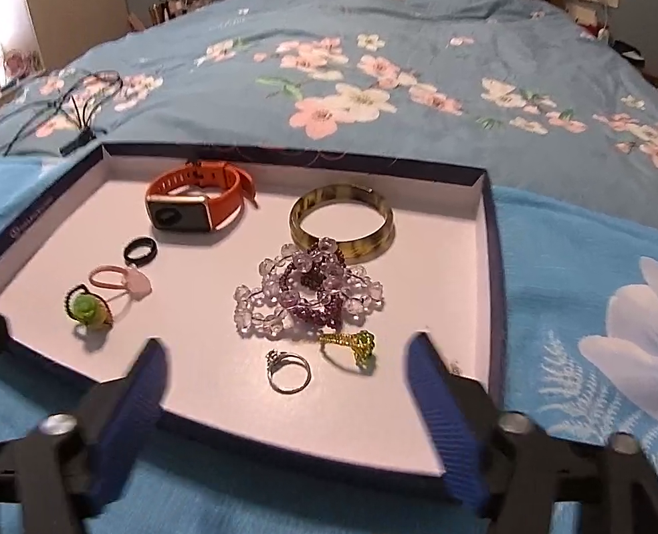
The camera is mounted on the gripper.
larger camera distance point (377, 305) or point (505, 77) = point (505, 77)
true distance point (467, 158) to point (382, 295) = 28.3 centimeters
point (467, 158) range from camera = 42.5 centimeters
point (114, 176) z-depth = 30.2 centimeters
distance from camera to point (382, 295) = 20.8 centimeters
